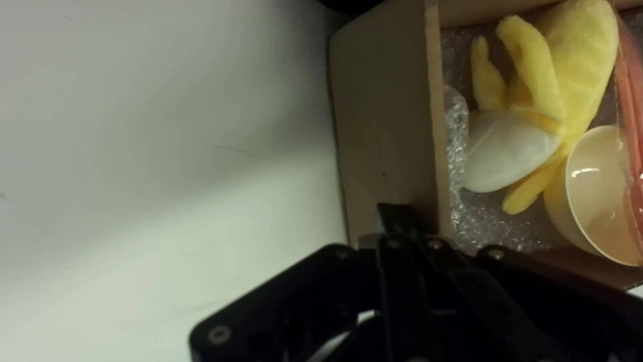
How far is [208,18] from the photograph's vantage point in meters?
0.209

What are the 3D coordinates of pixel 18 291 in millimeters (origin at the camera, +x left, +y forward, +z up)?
(173, 210, -62)

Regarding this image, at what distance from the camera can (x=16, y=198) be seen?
0.653ft

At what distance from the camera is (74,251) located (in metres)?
0.214

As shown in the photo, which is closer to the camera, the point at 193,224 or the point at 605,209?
the point at 193,224

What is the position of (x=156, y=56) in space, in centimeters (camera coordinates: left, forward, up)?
(9.3, 20.5, 7.0)

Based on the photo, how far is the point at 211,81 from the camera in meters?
0.216

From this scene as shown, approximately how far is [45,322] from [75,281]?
3.0 cm

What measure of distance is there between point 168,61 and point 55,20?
0.055 m

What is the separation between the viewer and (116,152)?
0.209 m

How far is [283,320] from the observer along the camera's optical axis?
9.4 centimetres

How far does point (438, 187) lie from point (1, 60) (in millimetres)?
219

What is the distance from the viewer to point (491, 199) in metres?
0.272

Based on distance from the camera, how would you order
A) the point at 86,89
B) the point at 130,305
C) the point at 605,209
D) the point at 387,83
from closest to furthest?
1. the point at 387,83
2. the point at 86,89
3. the point at 130,305
4. the point at 605,209

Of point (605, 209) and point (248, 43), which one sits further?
point (605, 209)

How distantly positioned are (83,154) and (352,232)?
6.58 inches

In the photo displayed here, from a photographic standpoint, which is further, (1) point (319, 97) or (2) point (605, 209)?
(2) point (605, 209)

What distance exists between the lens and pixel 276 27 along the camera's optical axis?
0.726ft

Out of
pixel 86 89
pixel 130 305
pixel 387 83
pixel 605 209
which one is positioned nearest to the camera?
pixel 387 83

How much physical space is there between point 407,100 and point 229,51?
0.117m

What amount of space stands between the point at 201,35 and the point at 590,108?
0.737 ft

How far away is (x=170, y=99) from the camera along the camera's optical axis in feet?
0.694

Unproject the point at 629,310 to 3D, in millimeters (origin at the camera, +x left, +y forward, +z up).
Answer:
(-78, 94, -33)
